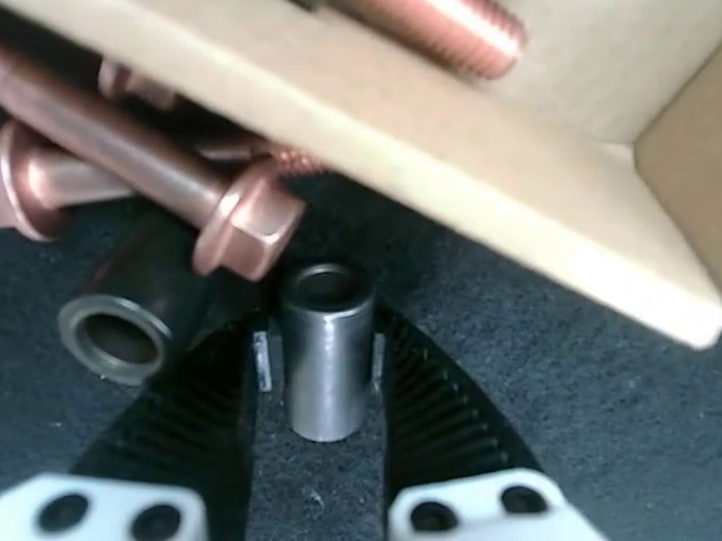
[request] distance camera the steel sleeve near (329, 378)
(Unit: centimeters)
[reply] That's 12.1cm.
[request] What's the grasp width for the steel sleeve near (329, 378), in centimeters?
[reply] I'd say 2.0cm.
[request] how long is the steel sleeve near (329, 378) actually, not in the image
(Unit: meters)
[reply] About 0.040m, I think.
